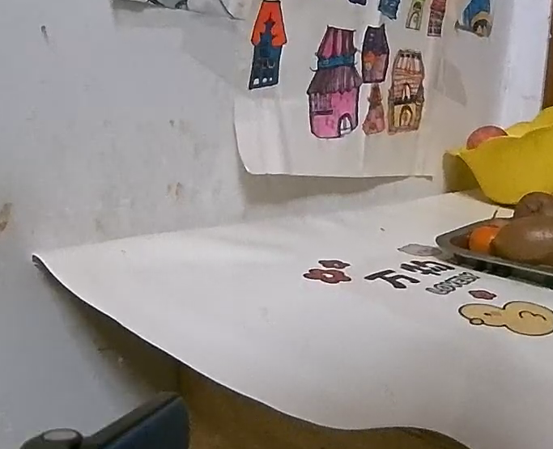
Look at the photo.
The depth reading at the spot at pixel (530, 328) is 33.2 centimetres.
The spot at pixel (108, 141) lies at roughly 41.7 centimetres from the camera.
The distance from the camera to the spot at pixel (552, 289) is 40.5 centimetres.
